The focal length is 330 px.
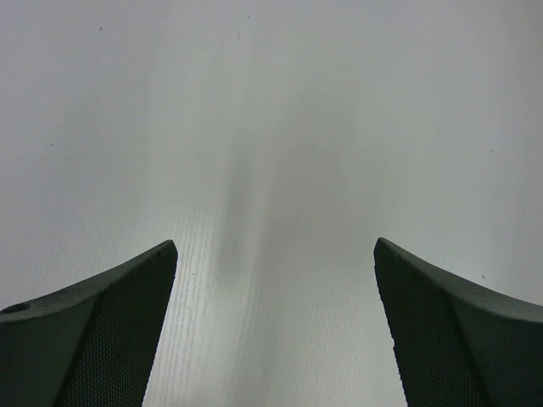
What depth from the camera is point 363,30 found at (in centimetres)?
36.3

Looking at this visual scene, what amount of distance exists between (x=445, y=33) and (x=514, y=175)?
0.178 meters

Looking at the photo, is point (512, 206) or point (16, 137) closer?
point (16, 137)

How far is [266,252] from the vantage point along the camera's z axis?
0.326 meters

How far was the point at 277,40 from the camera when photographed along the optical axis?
351 millimetres

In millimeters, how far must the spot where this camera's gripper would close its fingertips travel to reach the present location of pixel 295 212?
186

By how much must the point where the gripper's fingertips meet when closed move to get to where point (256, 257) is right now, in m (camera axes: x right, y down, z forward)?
(-0.017, 0.033, 0.175)

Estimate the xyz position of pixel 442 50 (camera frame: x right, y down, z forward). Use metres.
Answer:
(0.187, -0.174, 0.371)

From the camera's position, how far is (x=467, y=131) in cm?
36.3

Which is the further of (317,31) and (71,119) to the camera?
(317,31)

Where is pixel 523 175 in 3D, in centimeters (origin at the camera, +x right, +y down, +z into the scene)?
(27.5, -3.3, 36.5)

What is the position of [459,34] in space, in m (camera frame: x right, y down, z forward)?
(0.209, -0.195, 0.375)

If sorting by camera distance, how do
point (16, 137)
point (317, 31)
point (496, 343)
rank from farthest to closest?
1. point (317, 31)
2. point (16, 137)
3. point (496, 343)

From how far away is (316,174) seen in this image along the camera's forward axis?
34.0cm

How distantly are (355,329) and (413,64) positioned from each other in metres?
0.290

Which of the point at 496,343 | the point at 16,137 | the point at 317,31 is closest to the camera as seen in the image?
the point at 496,343

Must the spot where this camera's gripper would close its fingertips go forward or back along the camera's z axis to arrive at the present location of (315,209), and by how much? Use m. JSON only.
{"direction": "forward", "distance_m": 0.186}

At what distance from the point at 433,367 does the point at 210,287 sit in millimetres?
251

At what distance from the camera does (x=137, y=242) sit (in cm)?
31.4

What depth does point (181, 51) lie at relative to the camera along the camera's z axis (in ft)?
1.110

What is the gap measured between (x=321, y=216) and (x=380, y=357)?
0.151 meters

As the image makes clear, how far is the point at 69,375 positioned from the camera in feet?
0.241

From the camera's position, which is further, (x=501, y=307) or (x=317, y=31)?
(x=317, y=31)

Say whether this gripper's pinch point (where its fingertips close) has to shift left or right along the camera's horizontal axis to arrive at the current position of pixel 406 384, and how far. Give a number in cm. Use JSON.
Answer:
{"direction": "right", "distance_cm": 4.6}

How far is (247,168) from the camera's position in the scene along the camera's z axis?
0.333m

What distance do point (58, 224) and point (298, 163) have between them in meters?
0.236

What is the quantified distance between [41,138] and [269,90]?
22.6 cm
